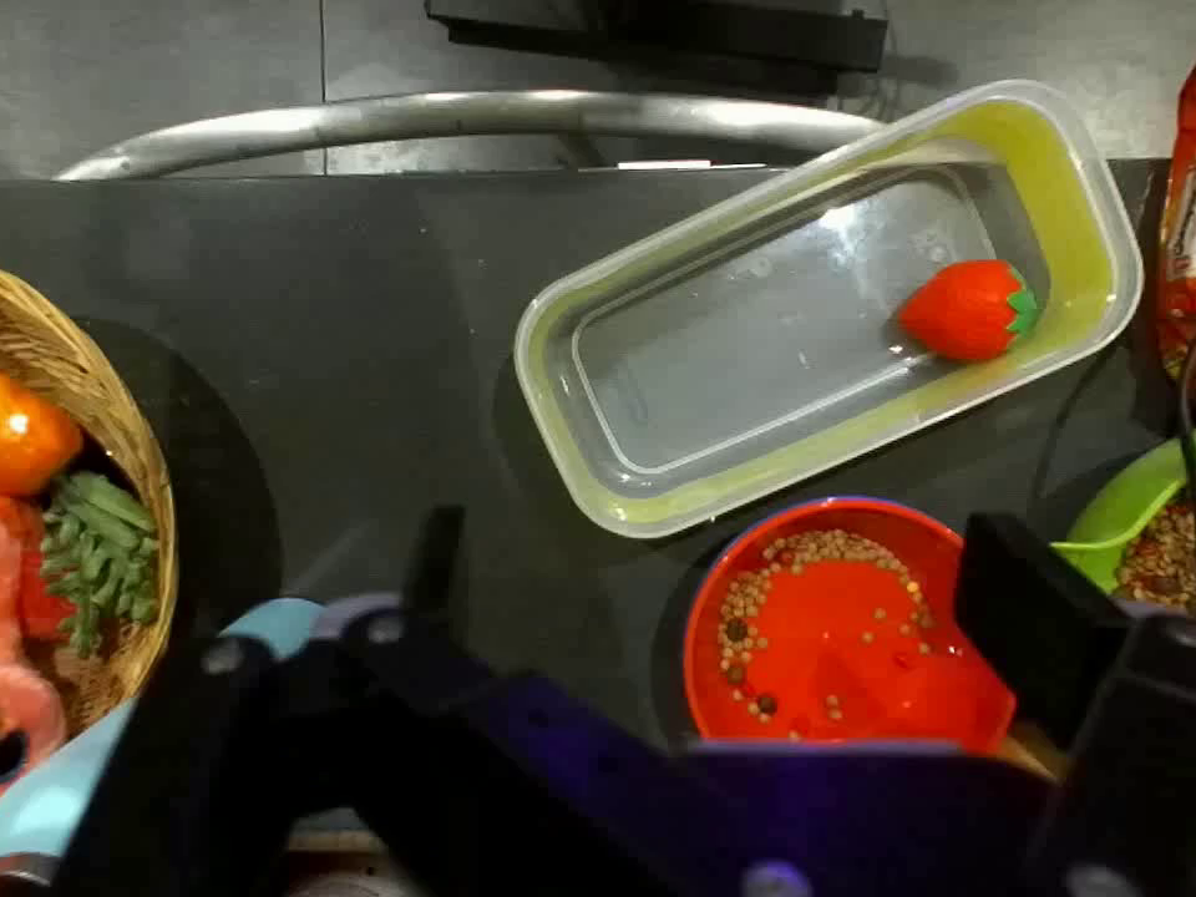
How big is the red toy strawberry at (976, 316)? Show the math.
Actual size ≈ 4.2 cm
Edge pixels: (936, 274), (1006, 348)
Apparent size = √((1006 − 936)² + (348 − 274)²) = 102 px
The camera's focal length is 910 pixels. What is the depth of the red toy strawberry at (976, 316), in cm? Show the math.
Depth = focal length × actual size ÷ apparent size = 910 × 4.2 ÷ 102 = 37.5 cm
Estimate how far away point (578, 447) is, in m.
0.426
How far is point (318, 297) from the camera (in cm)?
43.3
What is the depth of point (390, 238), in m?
0.428
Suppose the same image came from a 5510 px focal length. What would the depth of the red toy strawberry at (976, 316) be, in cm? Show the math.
Depth = focal length × actual size ÷ apparent size = 5510 × 4.2 ÷ 102 = 226.9 cm
